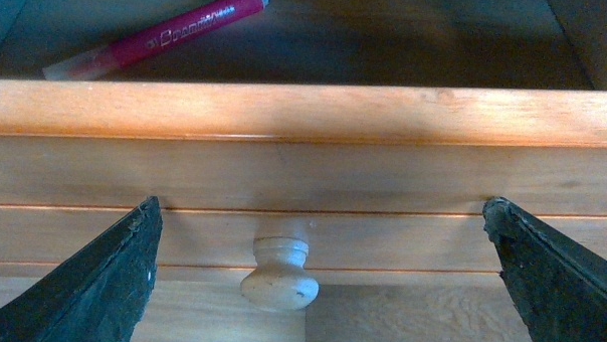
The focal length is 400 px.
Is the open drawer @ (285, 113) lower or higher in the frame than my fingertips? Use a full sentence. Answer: In the frame, the open drawer @ (285, 113) appears higher than the fingertips.
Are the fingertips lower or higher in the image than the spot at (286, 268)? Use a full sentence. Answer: The fingertips are higher in the image.
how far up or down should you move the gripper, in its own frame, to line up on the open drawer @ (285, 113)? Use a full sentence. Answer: In the gripper's frame, the open drawer @ (285, 113)'s up/down displacement from the approach line is 3.2 cm up.
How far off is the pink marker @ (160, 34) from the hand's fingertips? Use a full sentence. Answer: Measured at the fingertips, my distance to the pink marker @ (160, 34) is 15.4 cm.
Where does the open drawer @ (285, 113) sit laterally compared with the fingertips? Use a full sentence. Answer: The left-right offset of the open drawer @ (285, 113) with respect to the end effector is 0.8 cm left.
